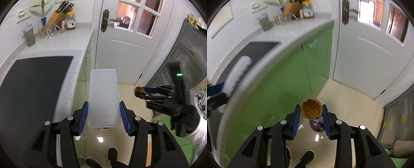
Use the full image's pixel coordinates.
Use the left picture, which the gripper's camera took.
nearer item, point (106, 44) vs the shell seen at (139, 89) = the shell seen at (139, 89)
Euclidean distance the frosted white plastic box seen at (103, 95) to the shell seen at (139, 89) = 16.1 cm
range to the white door seen at (129, 42) = 73.1 cm
more distant: the frosted white plastic box seen at (103, 95) or point (138, 120) = the frosted white plastic box seen at (103, 95)
measured distance point (106, 44) to the white door seen at (129, 42) = 24.9 cm
